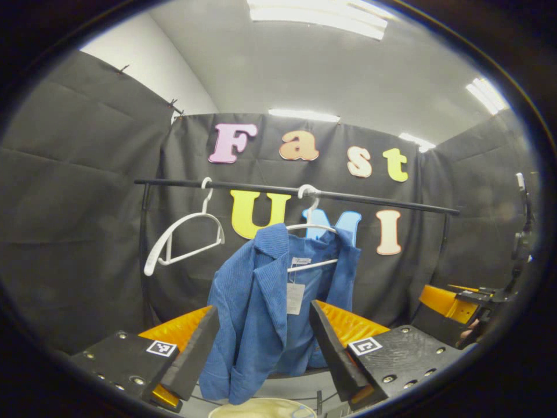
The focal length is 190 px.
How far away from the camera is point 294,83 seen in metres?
1.995

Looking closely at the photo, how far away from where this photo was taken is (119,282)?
63.8cm

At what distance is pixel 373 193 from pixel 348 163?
275 mm

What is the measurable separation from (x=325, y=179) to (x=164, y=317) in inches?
57.22

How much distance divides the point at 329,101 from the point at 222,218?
2.440 m

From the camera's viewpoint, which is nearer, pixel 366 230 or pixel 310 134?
pixel 366 230

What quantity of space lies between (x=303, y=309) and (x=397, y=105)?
2.878 m

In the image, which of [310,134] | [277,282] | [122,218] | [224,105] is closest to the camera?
[277,282]

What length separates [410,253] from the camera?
89.9 centimetres

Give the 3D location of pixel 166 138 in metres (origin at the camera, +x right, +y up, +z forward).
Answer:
(-0.859, 0.635, 1.154)

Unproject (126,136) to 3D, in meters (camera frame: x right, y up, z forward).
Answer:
(-0.939, 0.535, 0.784)

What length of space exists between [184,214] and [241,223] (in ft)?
1.144

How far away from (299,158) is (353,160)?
0.366m

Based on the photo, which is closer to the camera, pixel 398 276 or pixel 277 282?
pixel 277 282

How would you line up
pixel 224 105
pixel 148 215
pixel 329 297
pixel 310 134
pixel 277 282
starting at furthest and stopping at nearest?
pixel 224 105 > pixel 310 134 > pixel 148 215 > pixel 329 297 > pixel 277 282

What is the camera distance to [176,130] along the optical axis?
1180 mm

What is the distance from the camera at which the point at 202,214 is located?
0.421m

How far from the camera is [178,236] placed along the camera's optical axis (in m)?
0.953

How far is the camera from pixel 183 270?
35.21 inches

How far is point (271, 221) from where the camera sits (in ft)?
3.506

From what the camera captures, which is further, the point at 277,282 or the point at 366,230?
the point at 366,230

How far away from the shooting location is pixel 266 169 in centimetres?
116.0

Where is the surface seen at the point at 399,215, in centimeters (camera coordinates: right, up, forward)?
(74.7, -4.3, 96.5)
